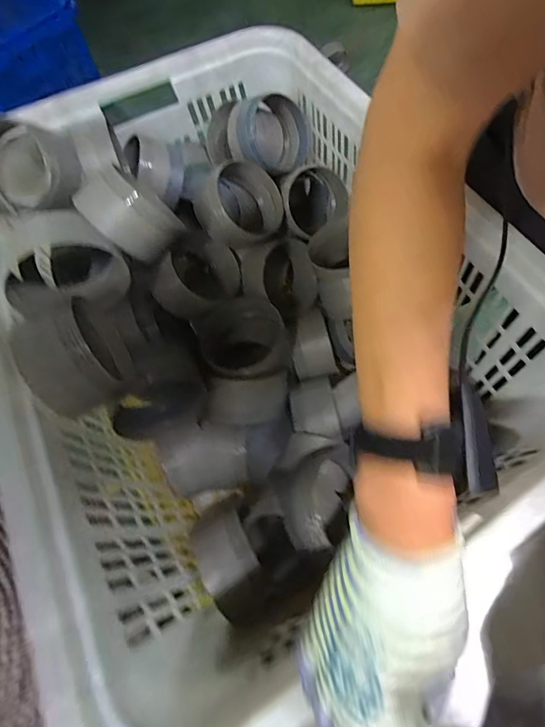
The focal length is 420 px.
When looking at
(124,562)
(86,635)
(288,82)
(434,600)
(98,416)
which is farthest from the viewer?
(288,82)

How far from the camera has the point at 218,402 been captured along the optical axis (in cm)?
67.4

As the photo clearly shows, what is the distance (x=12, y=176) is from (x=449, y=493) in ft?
2.48

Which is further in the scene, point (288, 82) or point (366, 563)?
point (288, 82)

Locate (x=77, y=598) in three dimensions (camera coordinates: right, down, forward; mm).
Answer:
(-160, 188, 440)

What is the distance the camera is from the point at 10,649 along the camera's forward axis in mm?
475

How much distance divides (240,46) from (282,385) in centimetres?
58.5

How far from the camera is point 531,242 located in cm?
41.2

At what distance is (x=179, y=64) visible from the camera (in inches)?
25.27

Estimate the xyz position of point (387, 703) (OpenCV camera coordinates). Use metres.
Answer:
(0.063, 0.166, 0.249)

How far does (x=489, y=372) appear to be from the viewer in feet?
2.01

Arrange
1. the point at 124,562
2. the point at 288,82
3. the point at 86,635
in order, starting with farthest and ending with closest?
the point at 288,82 > the point at 124,562 > the point at 86,635

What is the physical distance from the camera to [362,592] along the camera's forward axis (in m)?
0.26

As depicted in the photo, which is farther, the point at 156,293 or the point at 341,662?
the point at 156,293

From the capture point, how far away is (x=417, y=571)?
0.822 feet

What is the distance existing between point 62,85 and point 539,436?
7.403ft

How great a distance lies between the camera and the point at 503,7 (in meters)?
0.13

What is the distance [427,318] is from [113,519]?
44.0cm

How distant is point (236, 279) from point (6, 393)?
1.130 feet

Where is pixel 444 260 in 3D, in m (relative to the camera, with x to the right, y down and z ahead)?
(0.109, -0.067, 0.241)

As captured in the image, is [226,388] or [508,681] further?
[226,388]

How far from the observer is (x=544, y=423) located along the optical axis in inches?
20.66

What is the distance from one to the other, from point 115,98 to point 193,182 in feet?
0.60
